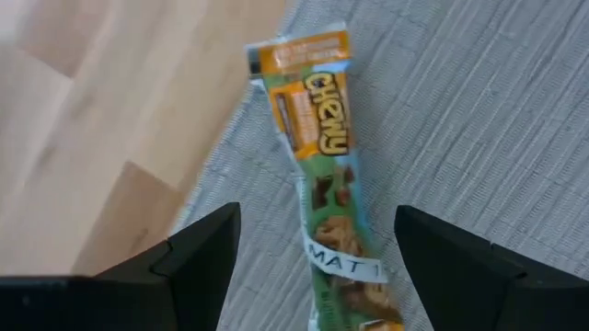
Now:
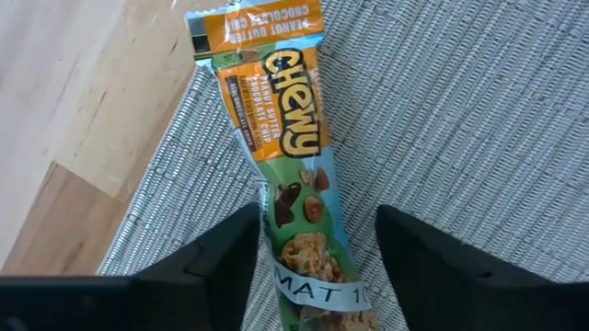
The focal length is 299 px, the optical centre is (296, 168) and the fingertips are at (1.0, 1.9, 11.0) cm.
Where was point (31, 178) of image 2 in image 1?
[107, 175]
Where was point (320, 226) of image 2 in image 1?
[348, 211]
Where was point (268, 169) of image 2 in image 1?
[307, 165]
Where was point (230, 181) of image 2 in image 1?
[271, 177]
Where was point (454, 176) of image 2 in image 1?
[457, 174]
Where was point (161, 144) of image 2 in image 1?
[215, 146]
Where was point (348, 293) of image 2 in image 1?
[370, 267]
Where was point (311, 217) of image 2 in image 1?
[341, 203]
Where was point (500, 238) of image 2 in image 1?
[498, 228]
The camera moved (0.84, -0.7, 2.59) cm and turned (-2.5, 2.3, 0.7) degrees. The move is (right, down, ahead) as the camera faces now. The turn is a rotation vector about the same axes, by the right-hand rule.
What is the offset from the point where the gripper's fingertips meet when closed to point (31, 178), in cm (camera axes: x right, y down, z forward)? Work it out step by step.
Match in image 1: (107, 175)
Lens distortion: small
Corrected for the turn = (107, 175) rotated by (2.5, -2.3, -0.7) degrees = (90, 164)
Parallax in x = 90 - 31 = 59 px
Pixels from centre = 90 - 296 = -206 px
Depth = (focal length * move right - pixels from centre * move ahead) / parallax = (299 * 0.84 - (-206) * 2.59) / 59 = (251.16 - (-533.54)) / 59 = 784.7 / 59 = 13.3 cm
Right of the camera: about -12.0 cm
Down from the camera: about 0.5 cm
Offset = (right, down, depth) - fingertips = (-12.0, 0.5, 13.3) - (1.0, 1.9, 11.0) = (-13.0, -1.4, 2.3) cm
If I closed now, would that point be between the fingertips? no
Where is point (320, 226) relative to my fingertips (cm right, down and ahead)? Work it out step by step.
Match in image 1: (348, 211)
Lens distortion: small
Corrected for the turn = (348, 211) rotated by (2.5, -2.3, -0.7) degrees = (336, 197)
Parallax in y = 197 - 226 = -29 px
Pixels from centre = 197 - 168 = 29 px
Depth = (focal length * move down - pixels from centre * move ahead) / parallax = (299 * (-0.7) - 29 * 2.59) / (-29) = (-209.3 - 75.11) / (-29) = -284.41 / (-29) = 9.8 cm
Right of the camera = (x - centre x) * depth / focal length = (320 - 296) * 9.8 / 299 = 0.8 cm
Down from the camera = (y - centre y) * depth / focal length = (226 - 168) * 9.8 / 299 = 1.9 cm
Offset = (right, down, depth) - fingertips = (0.8, 1.9, 9.8) - (1.0, 1.9, 11.0) = (-0.2, 0.0, -1.2) cm
If I closed now, would that point be between the fingertips? yes
